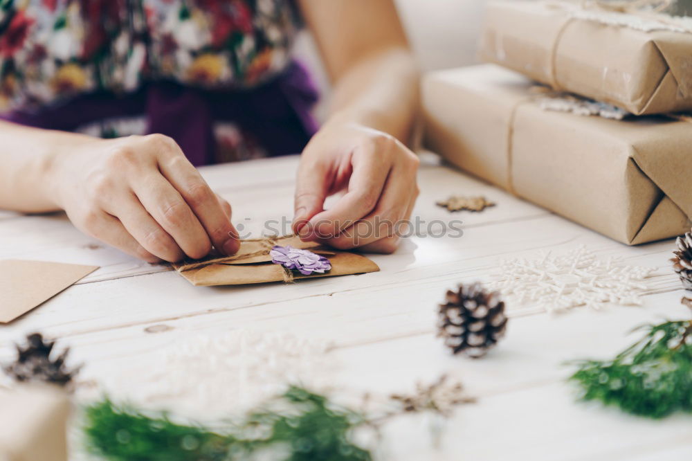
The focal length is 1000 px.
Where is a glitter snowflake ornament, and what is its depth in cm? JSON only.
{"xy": [571, 281], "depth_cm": 71.9}
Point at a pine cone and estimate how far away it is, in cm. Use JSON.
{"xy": [472, 320], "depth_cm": 62.6}
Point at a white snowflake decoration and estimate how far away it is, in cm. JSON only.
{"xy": [223, 373], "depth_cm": 61.0}
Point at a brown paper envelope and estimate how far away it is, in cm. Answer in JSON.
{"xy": [274, 270], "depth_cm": 73.7}
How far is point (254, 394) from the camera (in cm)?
59.2
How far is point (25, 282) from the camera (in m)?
0.735
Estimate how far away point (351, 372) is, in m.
0.615
